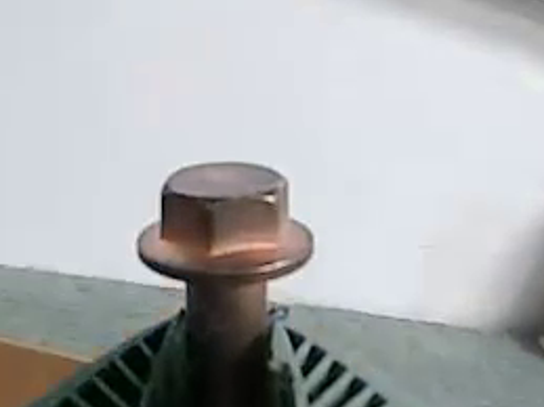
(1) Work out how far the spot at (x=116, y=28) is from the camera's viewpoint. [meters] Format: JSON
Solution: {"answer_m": 0.482}
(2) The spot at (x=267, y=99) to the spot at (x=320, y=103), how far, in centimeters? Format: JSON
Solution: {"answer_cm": 3.4}
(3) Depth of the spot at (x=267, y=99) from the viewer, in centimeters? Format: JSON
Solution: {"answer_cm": 53.5}
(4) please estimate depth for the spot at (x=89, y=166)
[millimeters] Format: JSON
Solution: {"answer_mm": 512}
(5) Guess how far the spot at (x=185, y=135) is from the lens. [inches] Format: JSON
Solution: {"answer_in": 20.7}
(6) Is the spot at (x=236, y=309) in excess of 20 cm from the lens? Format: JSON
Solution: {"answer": false}
